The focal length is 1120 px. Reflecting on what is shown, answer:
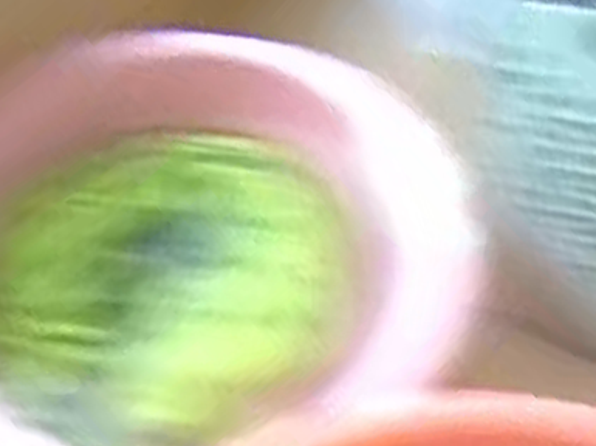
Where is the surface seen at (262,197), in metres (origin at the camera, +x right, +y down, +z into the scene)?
(-0.024, -0.017, 0.765)

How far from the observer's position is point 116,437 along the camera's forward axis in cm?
69.0

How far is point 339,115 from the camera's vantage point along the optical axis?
0.935 m

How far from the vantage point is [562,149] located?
0.653m

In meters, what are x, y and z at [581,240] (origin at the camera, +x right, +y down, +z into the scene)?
(0.179, 0.011, 0.698)

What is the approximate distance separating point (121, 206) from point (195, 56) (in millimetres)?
146

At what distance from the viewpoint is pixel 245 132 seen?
35.04 inches

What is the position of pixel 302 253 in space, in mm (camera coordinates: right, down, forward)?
(3, 20, 726)

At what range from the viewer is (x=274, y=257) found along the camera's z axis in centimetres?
73.6

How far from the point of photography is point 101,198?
0.778 meters

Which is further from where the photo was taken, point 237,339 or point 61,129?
point 61,129

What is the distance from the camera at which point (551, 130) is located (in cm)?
64.5

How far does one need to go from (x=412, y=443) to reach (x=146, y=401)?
0.211m

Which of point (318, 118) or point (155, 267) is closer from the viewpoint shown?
point (155, 267)

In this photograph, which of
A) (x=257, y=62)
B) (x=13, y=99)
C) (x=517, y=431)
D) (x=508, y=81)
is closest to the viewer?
(x=517, y=431)

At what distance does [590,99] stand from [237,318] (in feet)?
0.842

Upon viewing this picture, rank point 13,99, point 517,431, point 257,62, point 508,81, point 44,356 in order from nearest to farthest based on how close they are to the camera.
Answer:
1. point 517,431
2. point 508,81
3. point 44,356
4. point 13,99
5. point 257,62

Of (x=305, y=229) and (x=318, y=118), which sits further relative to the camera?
(x=318, y=118)

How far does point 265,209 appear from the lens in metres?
0.758

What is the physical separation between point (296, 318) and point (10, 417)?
0.181m

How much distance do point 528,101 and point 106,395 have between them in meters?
0.311

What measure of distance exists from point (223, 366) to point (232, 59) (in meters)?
0.269

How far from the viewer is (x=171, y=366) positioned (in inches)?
27.61
